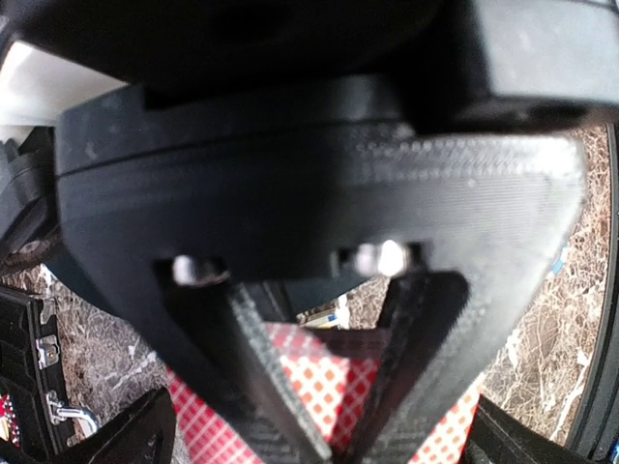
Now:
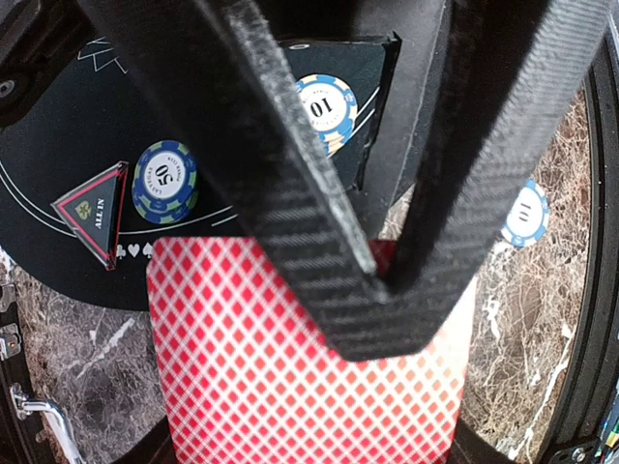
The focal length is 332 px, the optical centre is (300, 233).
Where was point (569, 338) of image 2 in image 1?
[584, 366]
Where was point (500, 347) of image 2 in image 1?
[517, 373]
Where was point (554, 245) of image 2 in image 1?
[573, 276]
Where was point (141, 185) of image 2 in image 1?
hidden
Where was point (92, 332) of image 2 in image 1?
[131, 347]
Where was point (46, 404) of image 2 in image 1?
[80, 411]
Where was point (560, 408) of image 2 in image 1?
[574, 433]
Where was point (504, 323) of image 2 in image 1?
[521, 351]
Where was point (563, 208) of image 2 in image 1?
[582, 240]
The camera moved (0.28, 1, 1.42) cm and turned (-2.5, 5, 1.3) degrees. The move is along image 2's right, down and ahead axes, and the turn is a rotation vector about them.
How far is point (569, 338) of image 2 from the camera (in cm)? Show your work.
Match in image 1: (584, 366)
Lens distortion: too large to triangulate
Depth ≈ 18.3 cm
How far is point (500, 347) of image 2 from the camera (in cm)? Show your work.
Match in image 1: (517, 373)
Lens distortion: too large to triangulate
Depth ≈ 18.6 cm
